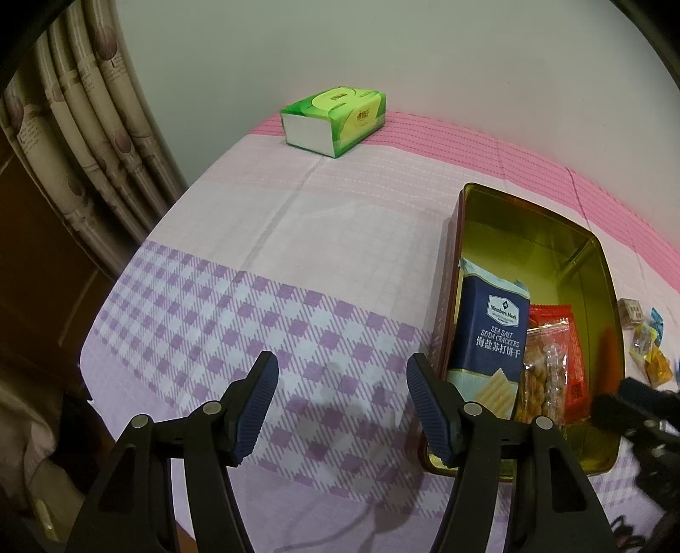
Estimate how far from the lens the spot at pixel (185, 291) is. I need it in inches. 8.9
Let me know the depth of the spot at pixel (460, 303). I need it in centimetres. 15.1
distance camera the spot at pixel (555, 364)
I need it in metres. 0.136
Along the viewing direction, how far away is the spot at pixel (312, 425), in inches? 6.3
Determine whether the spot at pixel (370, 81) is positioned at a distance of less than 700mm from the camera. yes
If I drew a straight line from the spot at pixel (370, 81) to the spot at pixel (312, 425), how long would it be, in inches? 20.0
